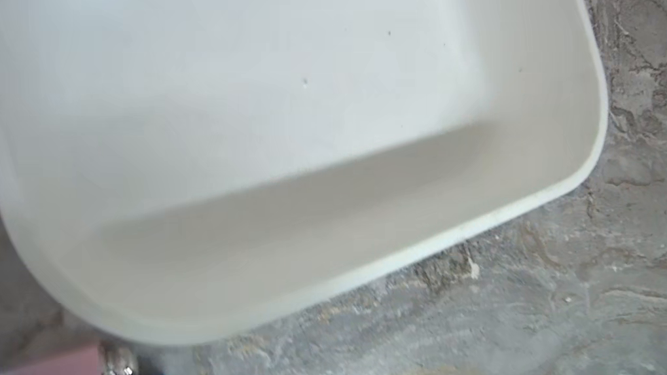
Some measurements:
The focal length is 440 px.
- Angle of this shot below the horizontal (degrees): 64
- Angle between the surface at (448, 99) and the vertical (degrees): 89
